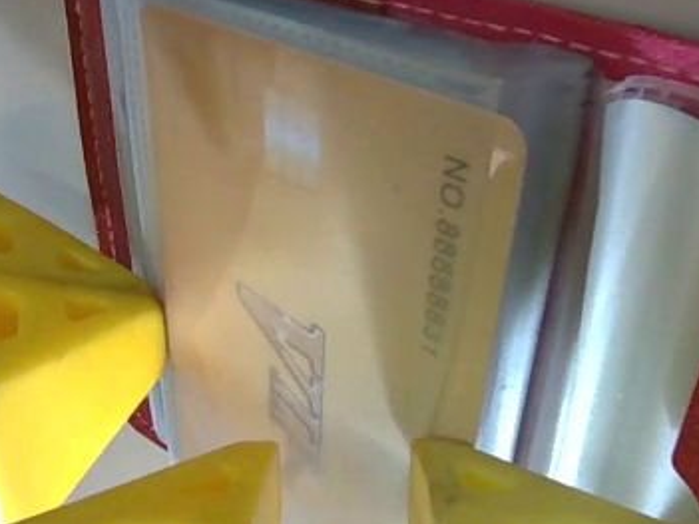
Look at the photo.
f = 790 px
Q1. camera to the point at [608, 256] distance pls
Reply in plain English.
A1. In this image, the depth of the point at [608, 256] is roughly 7.8 centimeters.

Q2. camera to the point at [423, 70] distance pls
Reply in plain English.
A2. In this image, the depth of the point at [423, 70] is roughly 7.2 centimeters.

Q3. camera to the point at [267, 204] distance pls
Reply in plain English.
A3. In this image, the depth of the point at [267, 204] is roughly 9.4 centimeters.

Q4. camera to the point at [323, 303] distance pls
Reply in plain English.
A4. In this image, the depth of the point at [323, 303] is roughly 9.6 centimeters.

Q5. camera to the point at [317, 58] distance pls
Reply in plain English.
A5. In this image, the depth of the point at [317, 58] is roughly 8.0 centimeters.

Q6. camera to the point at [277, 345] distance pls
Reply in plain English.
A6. In this image, the depth of the point at [277, 345] is roughly 10.6 centimeters.

